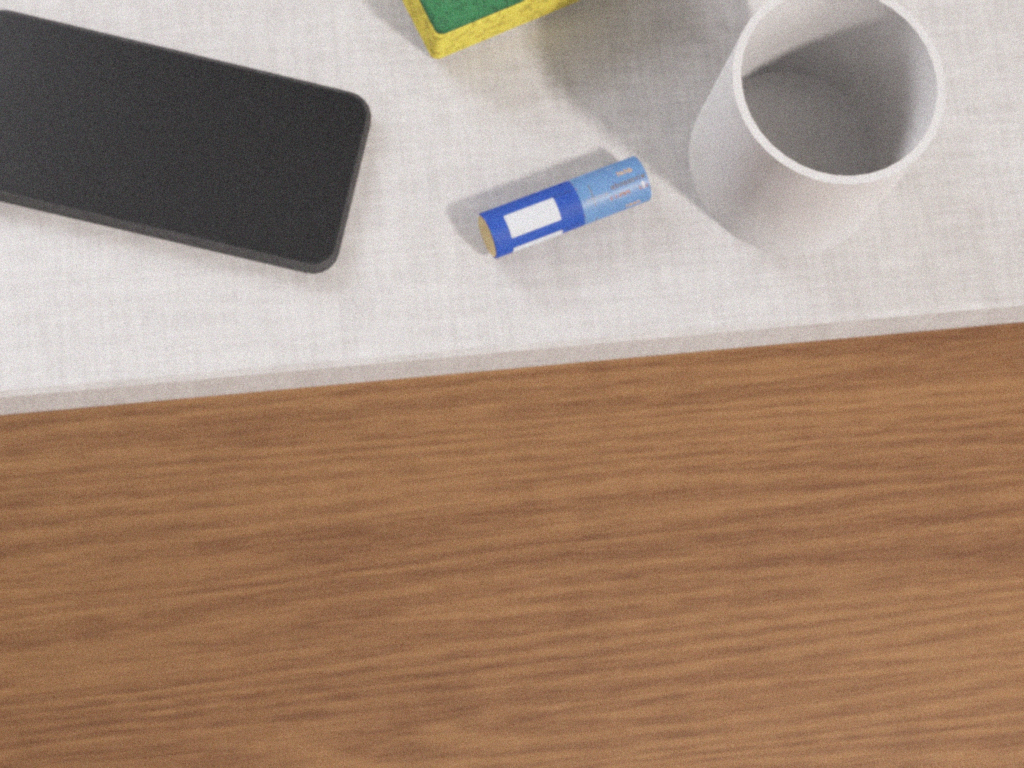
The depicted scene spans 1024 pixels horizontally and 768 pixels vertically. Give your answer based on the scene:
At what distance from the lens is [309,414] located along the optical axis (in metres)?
1.70

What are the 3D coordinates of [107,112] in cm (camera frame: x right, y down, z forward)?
(-15.2, -10.2, 77.1)

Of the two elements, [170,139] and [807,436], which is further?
[807,436]

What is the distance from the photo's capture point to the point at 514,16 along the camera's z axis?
79.4 centimetres

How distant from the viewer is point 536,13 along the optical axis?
0.80m

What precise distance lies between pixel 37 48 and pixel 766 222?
0.28 metres

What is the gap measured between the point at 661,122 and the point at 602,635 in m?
0.92

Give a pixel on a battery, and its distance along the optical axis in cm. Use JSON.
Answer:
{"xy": [564, 207], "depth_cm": 77.2}

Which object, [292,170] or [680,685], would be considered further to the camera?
[680,685]

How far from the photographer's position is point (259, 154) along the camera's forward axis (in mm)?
774

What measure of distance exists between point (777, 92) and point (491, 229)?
0.13 meters

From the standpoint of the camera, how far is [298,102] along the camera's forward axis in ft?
2.56

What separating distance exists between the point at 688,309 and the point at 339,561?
0.92m

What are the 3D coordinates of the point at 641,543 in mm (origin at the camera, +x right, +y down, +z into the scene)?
(107, 132, 1699)

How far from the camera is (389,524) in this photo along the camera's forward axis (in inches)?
66.10

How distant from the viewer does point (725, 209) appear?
0.78 metres

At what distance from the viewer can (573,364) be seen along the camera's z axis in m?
1.73
